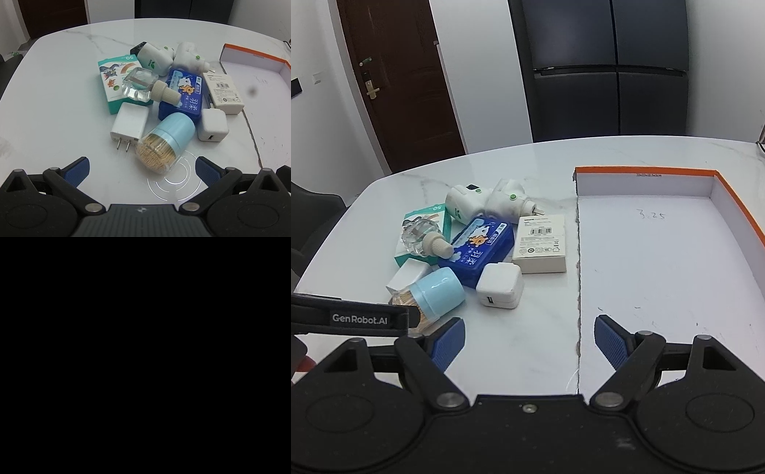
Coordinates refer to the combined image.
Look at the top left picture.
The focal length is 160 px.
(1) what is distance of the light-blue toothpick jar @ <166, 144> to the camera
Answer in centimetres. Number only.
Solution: 17.9
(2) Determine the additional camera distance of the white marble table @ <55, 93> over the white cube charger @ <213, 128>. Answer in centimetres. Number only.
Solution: 6.0
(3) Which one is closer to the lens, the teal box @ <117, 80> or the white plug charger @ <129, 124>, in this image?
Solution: white plug charger
